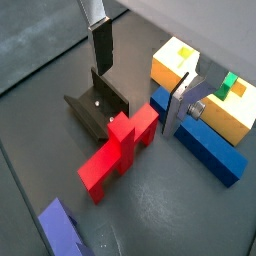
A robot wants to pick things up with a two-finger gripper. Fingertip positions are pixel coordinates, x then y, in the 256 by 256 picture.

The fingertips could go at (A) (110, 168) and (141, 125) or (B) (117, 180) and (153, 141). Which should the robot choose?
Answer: A

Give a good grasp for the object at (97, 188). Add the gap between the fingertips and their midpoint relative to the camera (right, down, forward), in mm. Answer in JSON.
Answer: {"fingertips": [[110, 118], [144, 152]], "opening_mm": 76, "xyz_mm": [2, 8, 262]}

